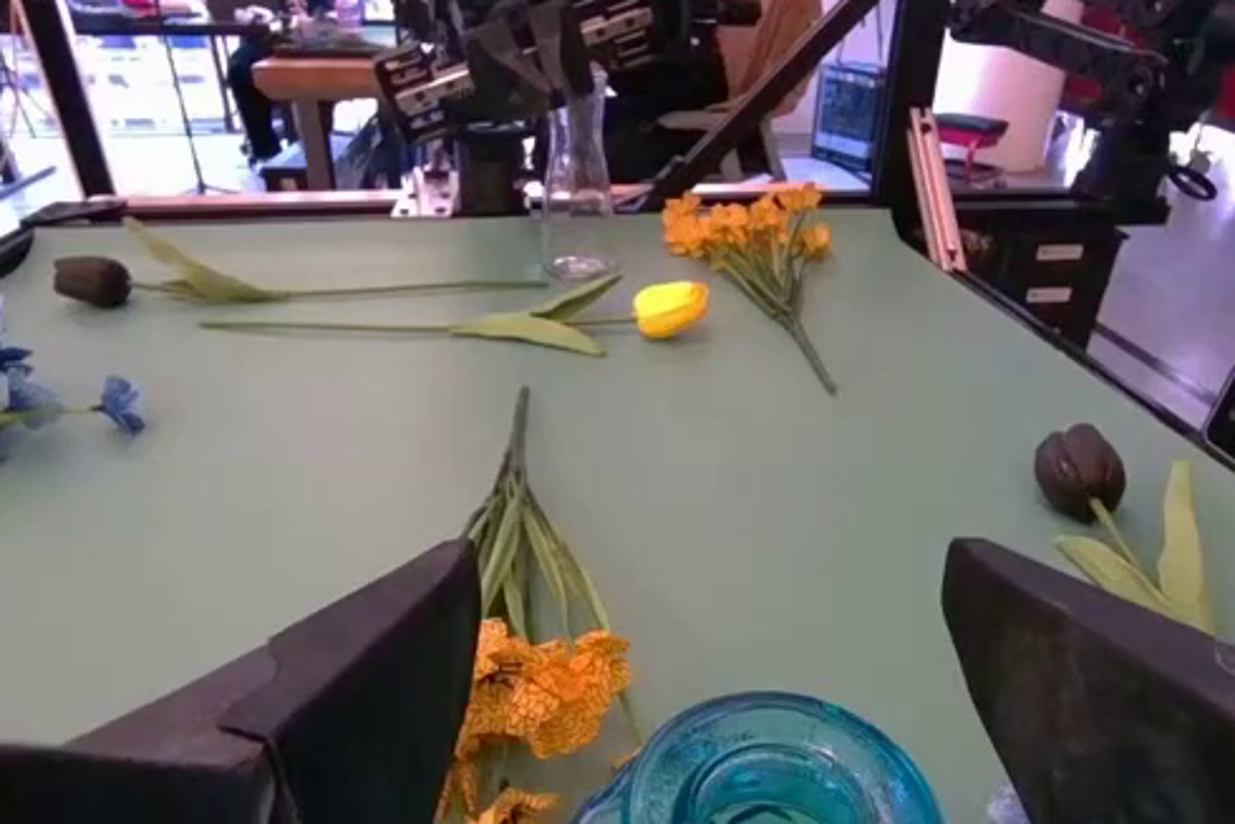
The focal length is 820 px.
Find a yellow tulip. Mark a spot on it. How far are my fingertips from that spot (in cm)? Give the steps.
Where the fingertips would meet: pixel (714, 581), depth ≈ 11.0 cm
Yellow tulip: pixel (671, 303), depth ≈ 51.0 cm
Ahead = object depth − fingertip depth = 51.0 − 11.0 = 40.0 cm
Right of the fingertips ≈ 1.1 cm
Down from the fingertips ≈ -10.3 cm
Total distance = √(ahead² + right² + down²) = √(40.0² + 1.1² + (-10.3)²) = 41.3 cm
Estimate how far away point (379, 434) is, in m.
0.417
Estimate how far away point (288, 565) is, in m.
0.327
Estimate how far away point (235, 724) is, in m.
0.060
